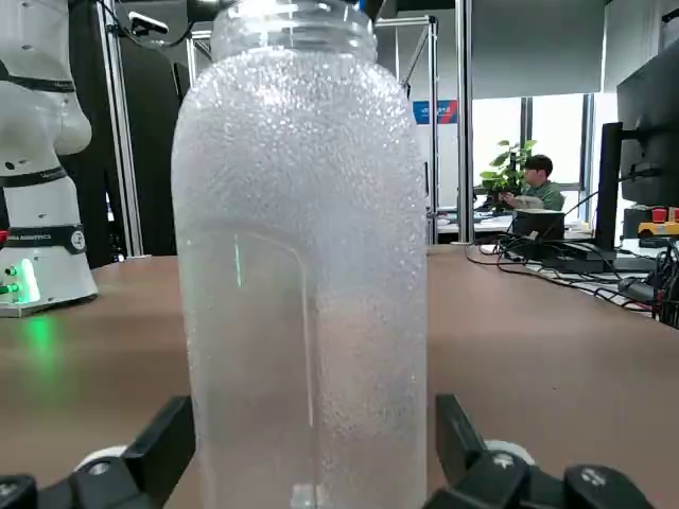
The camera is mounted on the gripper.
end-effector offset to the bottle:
2 millimeters left / 56 millimeters up / 31 millimeters back
